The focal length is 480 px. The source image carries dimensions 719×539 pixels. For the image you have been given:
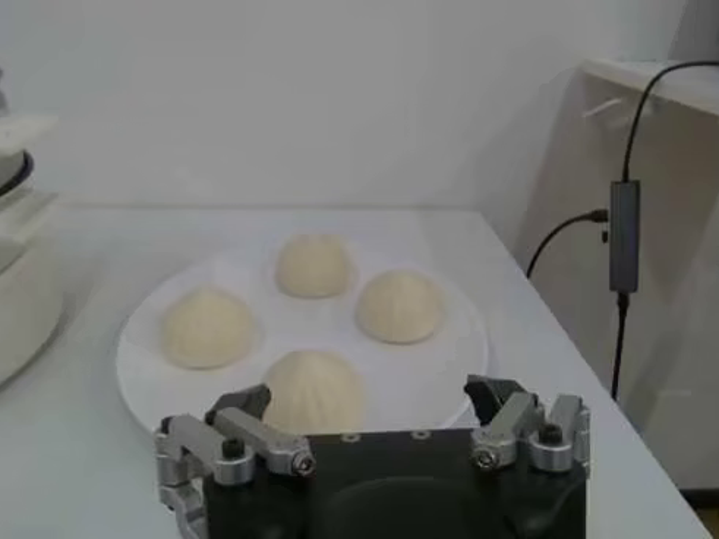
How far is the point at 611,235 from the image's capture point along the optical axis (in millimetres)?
553

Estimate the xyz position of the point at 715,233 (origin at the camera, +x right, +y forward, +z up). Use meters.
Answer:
(0.418, 0.577, 0.042)

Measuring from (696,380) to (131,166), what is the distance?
3.145 feet

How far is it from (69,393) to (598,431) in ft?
1.395

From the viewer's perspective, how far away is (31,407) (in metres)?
0.365

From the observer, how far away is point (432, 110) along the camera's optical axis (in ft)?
2.289

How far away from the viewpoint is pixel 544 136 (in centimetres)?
73.0

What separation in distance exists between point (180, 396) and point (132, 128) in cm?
45.9

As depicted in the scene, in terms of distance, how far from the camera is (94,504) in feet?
0.970

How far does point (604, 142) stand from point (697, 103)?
230mm

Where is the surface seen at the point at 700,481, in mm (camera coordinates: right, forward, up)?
(670, 953, -416)

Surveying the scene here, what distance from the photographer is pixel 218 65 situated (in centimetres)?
64.2

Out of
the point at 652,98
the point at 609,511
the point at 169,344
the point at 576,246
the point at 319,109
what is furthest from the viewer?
the point at 576,246

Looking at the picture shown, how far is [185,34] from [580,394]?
2.030 ft

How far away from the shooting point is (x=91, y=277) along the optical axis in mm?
541

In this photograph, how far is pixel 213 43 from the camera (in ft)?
2.057

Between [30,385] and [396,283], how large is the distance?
0.332 m

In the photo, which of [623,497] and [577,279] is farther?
[577,279]

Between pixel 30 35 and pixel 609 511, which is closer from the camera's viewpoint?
pixel 609 511

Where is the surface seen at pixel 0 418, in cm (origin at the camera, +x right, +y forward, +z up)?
(-27.5, 35.4, -11.4)

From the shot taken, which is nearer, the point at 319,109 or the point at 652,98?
the point at 652,98

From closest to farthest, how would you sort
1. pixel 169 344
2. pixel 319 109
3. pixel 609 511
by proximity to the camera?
pixel 609 511
pixel 169 344
pixel 319 109

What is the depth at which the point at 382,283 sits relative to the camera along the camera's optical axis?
48.4cm
